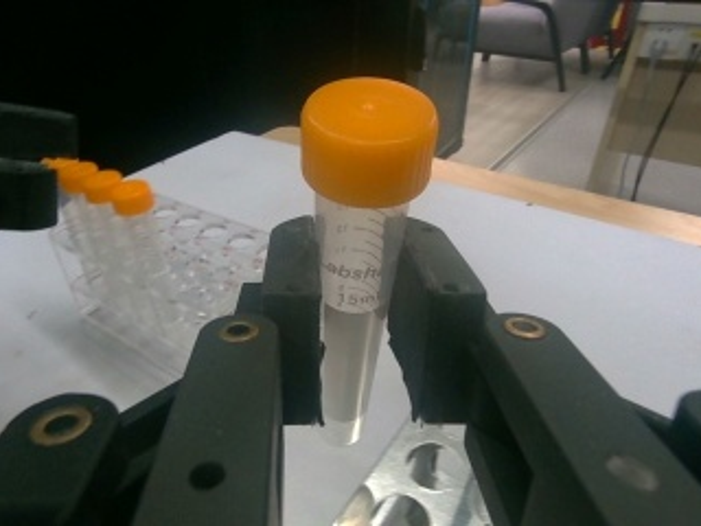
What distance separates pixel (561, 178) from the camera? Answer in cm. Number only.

216.1

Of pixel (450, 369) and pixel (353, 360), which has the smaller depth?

pixel (450, 369)

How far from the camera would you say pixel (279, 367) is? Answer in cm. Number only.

6.5

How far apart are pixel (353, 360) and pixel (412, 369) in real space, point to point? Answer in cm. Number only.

2.1

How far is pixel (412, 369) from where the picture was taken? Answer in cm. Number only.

8.5

